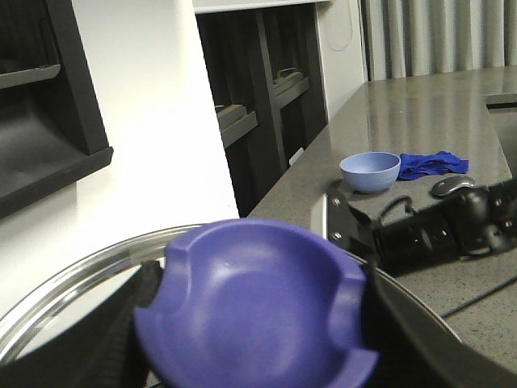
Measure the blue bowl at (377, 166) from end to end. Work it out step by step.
Actual span ≈ 12.7 cm
Edge pixels: (342, 172), (397, 172)
Apparent span = 397 - 342 = 55 px
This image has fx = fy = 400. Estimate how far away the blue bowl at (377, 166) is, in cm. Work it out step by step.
Depth = focal length × actual span / apparent span = 400 × 12.7 / 55 = 92.4 cm
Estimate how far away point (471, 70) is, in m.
2.077
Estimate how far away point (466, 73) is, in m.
2.031
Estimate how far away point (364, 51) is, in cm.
228.9
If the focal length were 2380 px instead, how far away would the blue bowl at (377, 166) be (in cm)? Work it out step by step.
Depth = focal length × actual span / apparent span = 2380 × 12.7 / 55 = 549.6 cm
